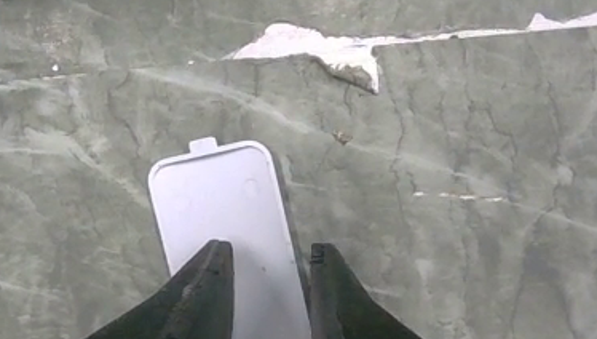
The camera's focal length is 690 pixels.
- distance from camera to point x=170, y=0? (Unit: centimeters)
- About 14.9 cm.
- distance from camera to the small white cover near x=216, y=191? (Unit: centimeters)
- About 15.2 cm.
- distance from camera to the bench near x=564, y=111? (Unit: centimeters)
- About 15.3 cm.
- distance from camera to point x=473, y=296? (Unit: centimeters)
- About 15.7 cm.
